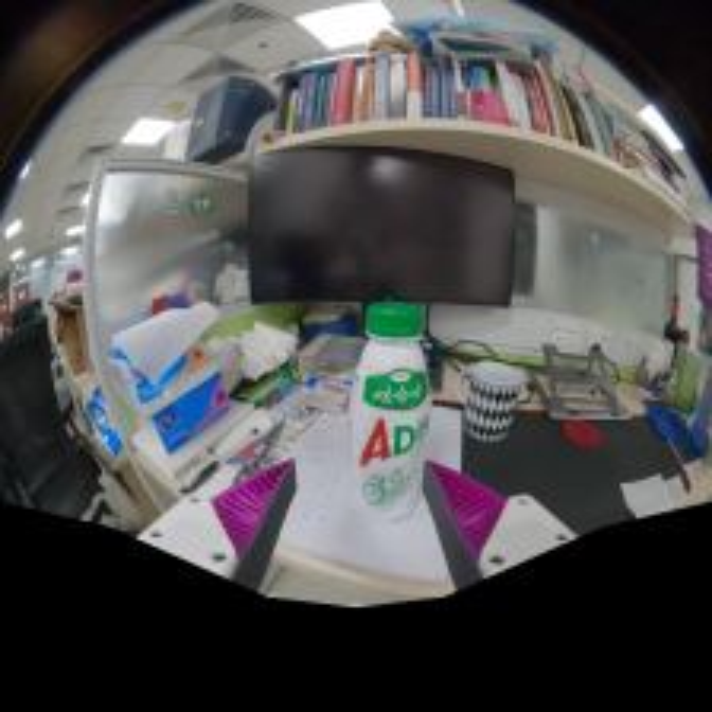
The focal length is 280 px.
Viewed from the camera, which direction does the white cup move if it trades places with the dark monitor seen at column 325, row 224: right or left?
left

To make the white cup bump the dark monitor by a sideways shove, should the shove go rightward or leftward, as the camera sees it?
leftward

